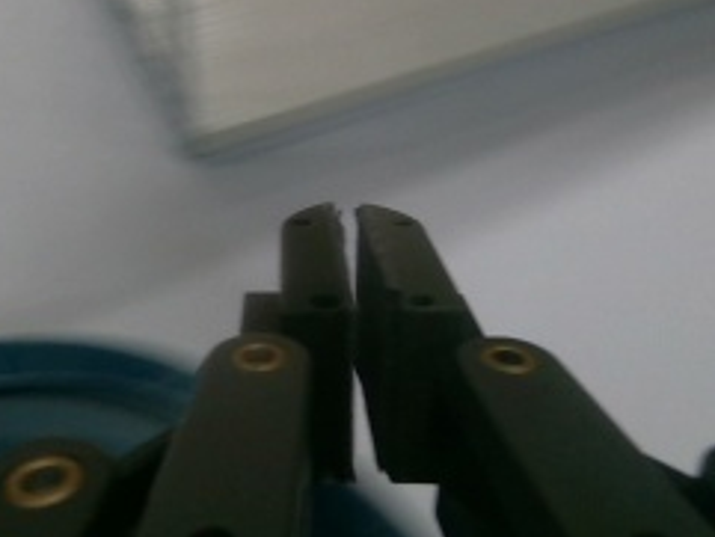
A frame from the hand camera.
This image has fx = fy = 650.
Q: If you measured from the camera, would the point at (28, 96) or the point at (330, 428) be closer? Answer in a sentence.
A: The point at (330, 428) is closest.
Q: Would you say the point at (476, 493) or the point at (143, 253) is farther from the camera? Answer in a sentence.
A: The point at (143, 253) lies farther out.
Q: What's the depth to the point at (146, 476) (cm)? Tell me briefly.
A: Estimated at 6.6 cm.
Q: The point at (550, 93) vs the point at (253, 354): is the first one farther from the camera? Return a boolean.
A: true
